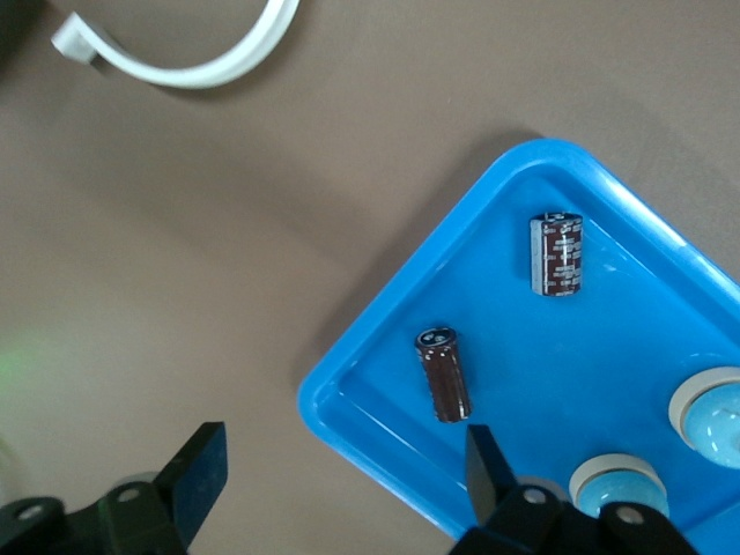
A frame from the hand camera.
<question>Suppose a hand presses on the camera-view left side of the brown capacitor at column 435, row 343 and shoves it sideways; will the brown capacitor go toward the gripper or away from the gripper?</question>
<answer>away from the gripper</answer>
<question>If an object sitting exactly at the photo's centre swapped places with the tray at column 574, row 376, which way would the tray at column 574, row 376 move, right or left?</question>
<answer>left</answer>
